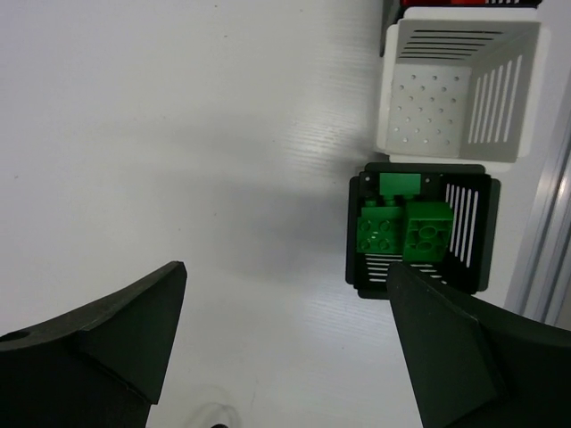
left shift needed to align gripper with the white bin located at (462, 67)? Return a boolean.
False
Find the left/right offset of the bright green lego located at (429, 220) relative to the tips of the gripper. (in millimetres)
105 millimetres right
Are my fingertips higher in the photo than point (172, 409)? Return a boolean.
True
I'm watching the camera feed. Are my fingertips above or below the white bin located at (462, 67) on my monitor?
Below
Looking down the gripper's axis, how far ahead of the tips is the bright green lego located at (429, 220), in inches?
~3.4 inches
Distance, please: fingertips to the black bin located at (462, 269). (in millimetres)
~147 millimetres
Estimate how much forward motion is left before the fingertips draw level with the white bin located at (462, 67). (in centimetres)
~19.8 centimetres
